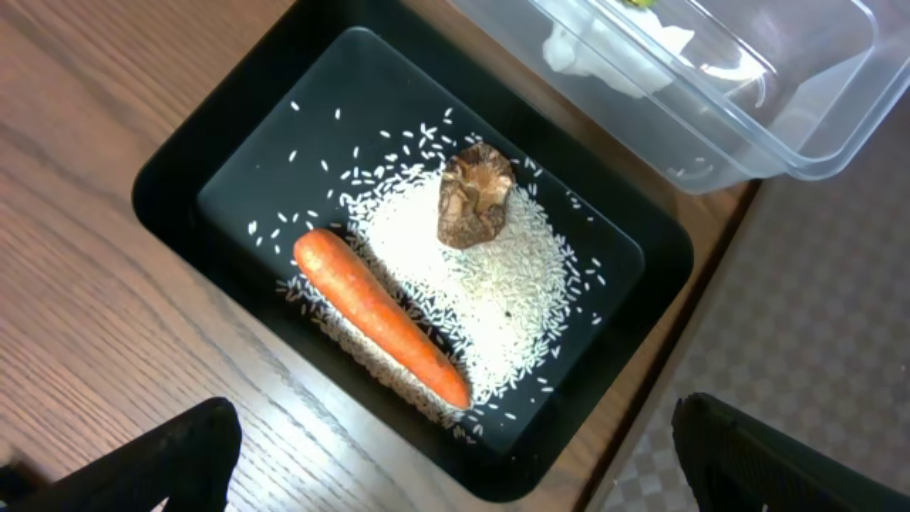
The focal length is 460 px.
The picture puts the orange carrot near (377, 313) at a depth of 259 mm.
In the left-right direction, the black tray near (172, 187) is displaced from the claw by 166 mm left.
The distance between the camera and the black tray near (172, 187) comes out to 266 mm.
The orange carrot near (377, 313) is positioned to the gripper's left.
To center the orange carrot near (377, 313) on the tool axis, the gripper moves 45 mm left and 70 mm down.
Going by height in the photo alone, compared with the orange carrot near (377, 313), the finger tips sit lower.
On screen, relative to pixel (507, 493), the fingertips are higher.
